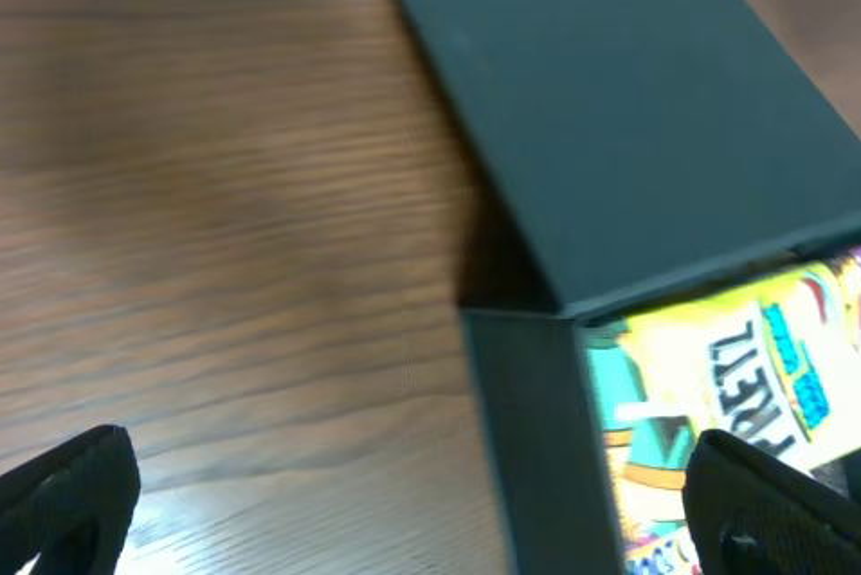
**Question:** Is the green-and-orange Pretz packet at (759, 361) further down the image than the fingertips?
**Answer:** No.

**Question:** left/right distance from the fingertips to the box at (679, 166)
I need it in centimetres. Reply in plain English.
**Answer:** I'd say 10.9 cm right.

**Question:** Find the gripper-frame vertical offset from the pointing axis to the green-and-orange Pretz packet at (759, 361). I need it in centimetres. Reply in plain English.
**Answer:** Go 5.9 cm down.

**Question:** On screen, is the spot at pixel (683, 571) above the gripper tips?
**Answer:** No.

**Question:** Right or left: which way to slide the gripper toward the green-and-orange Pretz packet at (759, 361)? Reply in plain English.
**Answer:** right

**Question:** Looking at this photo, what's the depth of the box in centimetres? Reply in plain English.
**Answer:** The depth is 23.3 cm.

